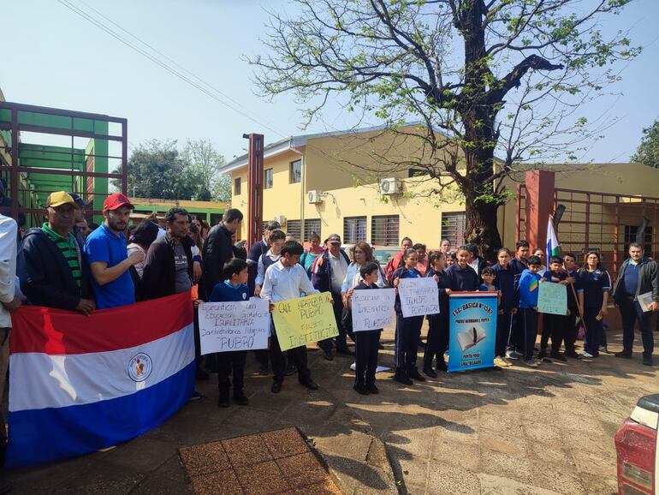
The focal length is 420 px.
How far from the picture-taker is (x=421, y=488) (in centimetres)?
304

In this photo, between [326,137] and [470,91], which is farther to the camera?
[326,137]

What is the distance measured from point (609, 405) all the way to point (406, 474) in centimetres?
308

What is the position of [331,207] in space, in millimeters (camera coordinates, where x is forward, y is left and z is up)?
(18125, -93, 1727)

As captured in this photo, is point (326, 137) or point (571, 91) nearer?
point (571, 91)

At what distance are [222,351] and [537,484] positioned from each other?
2848 millimetres

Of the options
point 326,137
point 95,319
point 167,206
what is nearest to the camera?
point 95,319

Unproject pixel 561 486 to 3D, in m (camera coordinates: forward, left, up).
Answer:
(3.16, -1.76, -1.80)

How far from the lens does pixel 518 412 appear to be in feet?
14.5

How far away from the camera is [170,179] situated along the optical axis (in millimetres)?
40656

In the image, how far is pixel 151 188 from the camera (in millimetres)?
40219

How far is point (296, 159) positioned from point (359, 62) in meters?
11.7

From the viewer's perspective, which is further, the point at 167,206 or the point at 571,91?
the point at 167,206

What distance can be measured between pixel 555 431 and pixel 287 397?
266cm

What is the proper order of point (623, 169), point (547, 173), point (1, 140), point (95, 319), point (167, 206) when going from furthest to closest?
1. point (167, 206)
2. point (623, 169)
3. point (547, 173)
4. point (1, 140)
5. point (95, 319)

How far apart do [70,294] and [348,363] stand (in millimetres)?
3653

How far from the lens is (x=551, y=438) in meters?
3.89

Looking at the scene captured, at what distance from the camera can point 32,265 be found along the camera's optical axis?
121 inches

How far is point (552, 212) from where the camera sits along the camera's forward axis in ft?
27.2

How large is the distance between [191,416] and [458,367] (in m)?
3.43

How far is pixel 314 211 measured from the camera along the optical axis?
755 inches

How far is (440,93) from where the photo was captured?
8.53 metres

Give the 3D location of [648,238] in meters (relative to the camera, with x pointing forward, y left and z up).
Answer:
(12.82, -9.79, 0.28)
